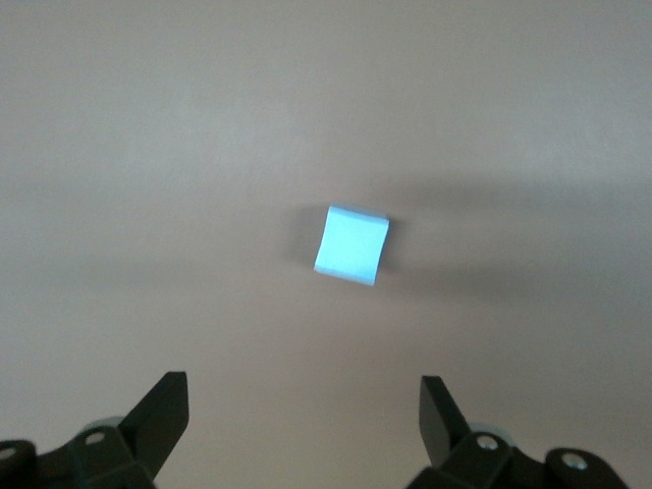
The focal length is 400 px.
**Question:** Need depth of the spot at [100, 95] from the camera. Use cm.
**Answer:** Around 41.5 cm.

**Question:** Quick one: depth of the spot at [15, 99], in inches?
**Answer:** Approximately 16.6 in.

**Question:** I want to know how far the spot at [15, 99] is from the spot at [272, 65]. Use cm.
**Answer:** 28.1 cm

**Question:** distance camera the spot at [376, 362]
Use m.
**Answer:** Approximately 0.454 m.

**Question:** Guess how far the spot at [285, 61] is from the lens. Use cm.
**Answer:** Approximately 39.6 cm.

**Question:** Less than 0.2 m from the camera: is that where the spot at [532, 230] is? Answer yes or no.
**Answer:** no

